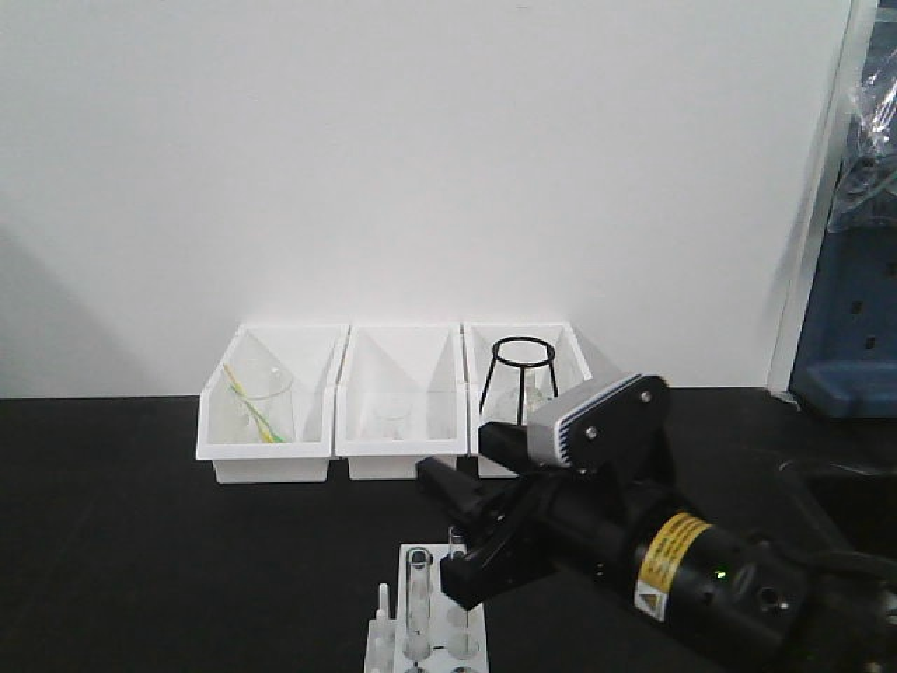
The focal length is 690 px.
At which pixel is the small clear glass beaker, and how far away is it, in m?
(391, 428), 0.922 m
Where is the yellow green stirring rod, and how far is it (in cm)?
(269, 435), 90.1 cm
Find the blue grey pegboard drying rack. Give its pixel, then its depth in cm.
(845, 365), 99.5 cm
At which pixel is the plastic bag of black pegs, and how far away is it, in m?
(864, 194), 0.830 m
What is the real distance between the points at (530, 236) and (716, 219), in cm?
25.7
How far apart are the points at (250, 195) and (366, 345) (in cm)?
25.7
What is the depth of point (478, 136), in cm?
88.4
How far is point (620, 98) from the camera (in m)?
0.872
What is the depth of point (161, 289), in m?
0.963
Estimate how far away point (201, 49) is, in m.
0.837
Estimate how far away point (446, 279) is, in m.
0.964
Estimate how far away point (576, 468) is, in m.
0.319
